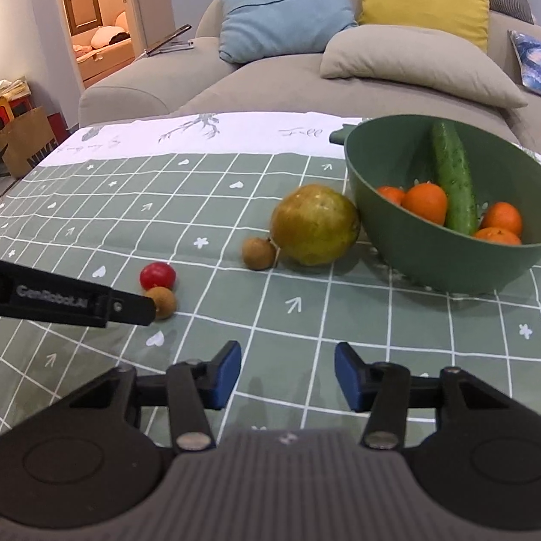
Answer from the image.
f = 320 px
1. If the camera panned right, would the cucumber's distance from the centre of the view grow?
no
2. If y increases upward from the bottom of the image, is the y of the red tomato located at [157, 274] minus the y of the cucumber positive or negative?
negative
3. Is it wrong to say that the cucumber sits right of the brown longan from the camera's point of view?
no
4. Looking from the bottom of the picture upward, is the cucumber seen later than the red tomato located at [157, 274]?
yes
5. Which way should I push the red tomato located at [157, 274] to get it closer to the brown longan: right or left, from the camera's view?
right
